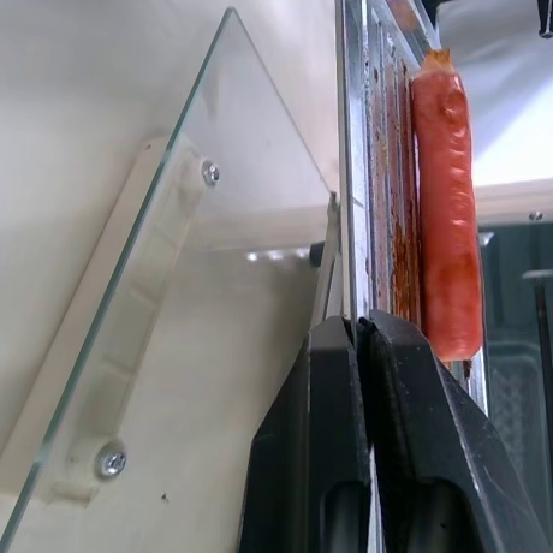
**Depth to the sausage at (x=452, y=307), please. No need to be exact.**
Approx. 5in

